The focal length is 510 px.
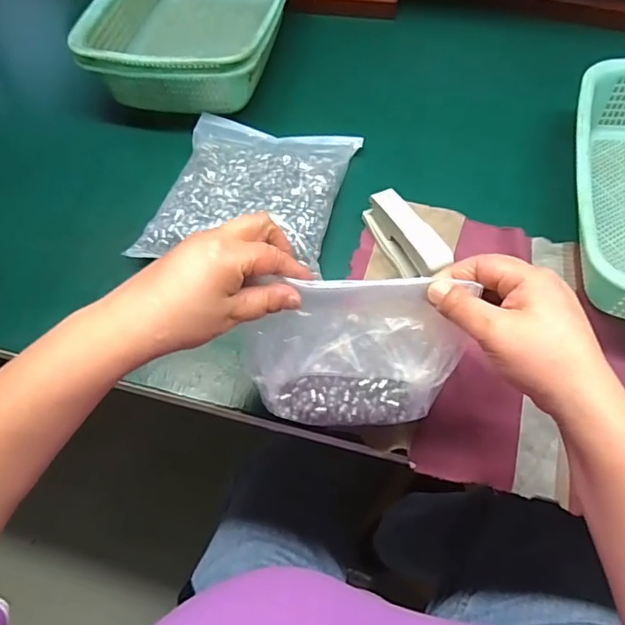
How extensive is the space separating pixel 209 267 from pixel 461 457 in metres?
0.247

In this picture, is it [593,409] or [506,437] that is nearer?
[593,409]

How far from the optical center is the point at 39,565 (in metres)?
0.675

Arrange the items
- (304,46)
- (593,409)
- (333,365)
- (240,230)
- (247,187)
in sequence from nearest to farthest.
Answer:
(593,409)
(240,230)
(333,365)
(247,187)
(304,46)

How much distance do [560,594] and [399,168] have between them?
0.456m

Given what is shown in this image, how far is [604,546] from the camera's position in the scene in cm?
29.9

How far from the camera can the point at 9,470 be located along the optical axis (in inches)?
10.83

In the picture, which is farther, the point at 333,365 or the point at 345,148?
the point at 345,148

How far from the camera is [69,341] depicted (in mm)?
278

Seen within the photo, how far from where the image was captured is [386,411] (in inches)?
14.33

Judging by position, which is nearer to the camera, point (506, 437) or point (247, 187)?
point (506, 437)

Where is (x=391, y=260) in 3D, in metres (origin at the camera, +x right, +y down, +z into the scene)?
(0.075, -0.050, 0.491)

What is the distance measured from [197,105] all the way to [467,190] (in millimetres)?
323

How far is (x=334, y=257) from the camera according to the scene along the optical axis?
0.489 metres

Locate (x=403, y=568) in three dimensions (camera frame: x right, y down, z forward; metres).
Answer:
(0.131, 0.369, 0.768)

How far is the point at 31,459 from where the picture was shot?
0.284m

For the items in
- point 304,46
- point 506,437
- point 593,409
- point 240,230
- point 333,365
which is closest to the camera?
point 593,409

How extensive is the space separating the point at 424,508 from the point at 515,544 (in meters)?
0.223

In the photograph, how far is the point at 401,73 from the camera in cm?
63.9

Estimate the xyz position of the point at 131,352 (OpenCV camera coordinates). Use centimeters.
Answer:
(-10.1, 2.2, 28.2)

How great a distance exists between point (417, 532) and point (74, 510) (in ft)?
1.587

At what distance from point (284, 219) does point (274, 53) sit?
29.7cm

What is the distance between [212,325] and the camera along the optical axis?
0.302m
